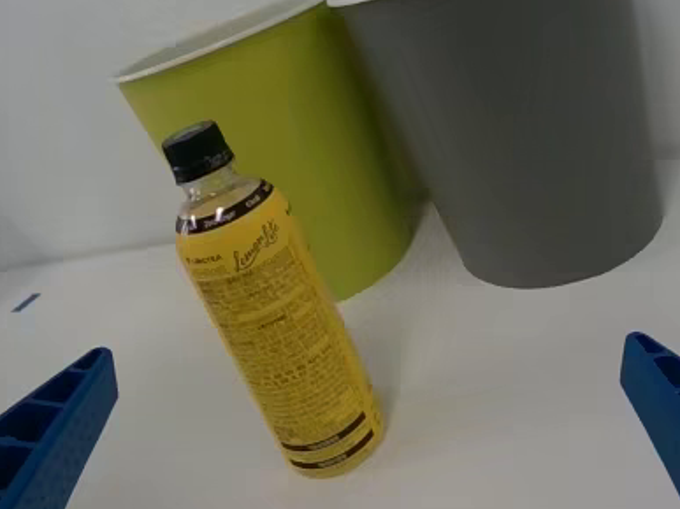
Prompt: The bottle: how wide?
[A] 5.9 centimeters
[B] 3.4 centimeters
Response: [A]

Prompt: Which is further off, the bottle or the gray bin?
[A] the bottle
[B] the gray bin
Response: [B]

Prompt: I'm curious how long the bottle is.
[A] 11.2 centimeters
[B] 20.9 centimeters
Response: [B]

